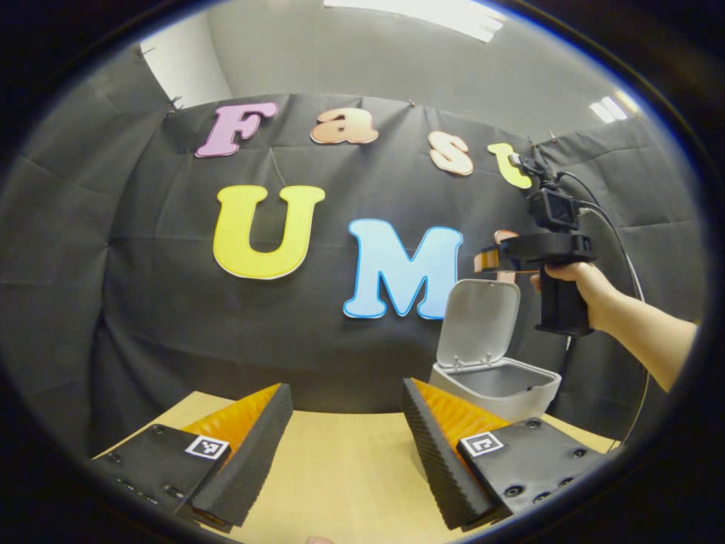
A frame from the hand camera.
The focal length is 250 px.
Next: depth of the point at x=535, y=313 minus depth of the point at x=217, y=155. Answer in centimeters. Reply in plain English. 16 cm behind.
which is deeper the point at x=194, y=355 or the point at x=388, y=141
Reply in plain English. It would be the point at x=388, y=141.
From the camera, how far is the point at x=390, y=434 in centimeters? Reply in plain English. It's roughly 58 cm from the lens.
Check whether the distance from the camera to the point at x=167, y=298 exceeds 30 cm. True or false? true
